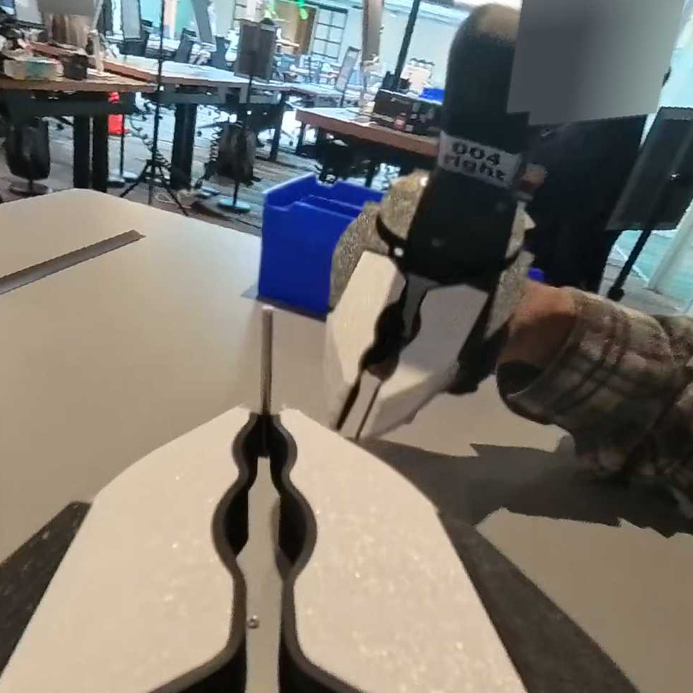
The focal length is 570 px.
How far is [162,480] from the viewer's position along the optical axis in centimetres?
9.5

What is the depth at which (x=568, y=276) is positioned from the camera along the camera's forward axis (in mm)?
2173

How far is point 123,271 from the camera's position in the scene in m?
0.611

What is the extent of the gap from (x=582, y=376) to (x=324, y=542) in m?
0.334

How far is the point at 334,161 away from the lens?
2.163 meters

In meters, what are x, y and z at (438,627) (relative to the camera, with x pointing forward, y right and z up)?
(0.072, 0.012, -0.037)

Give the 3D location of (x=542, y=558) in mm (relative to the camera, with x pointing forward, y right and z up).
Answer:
(347, 117, -130)

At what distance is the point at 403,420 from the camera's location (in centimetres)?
26.7

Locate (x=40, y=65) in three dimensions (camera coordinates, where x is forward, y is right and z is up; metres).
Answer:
(2.244, -1.153, 1.017)

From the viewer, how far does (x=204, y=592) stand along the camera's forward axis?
0.072m

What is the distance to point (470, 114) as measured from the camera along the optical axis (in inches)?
11.17

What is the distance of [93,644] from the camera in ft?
0.204

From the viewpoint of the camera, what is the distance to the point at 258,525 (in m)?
0.304

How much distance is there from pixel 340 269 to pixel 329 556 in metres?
0.226
